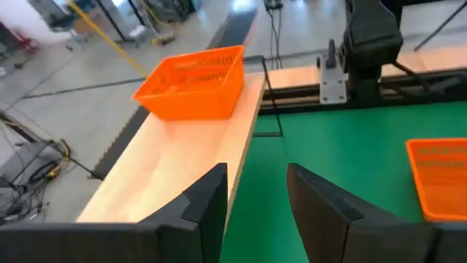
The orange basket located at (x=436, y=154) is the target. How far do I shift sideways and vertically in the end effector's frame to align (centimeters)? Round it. right by 26 cm; down by 8 cm
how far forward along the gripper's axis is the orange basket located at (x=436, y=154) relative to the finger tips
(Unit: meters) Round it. about 0.19 m
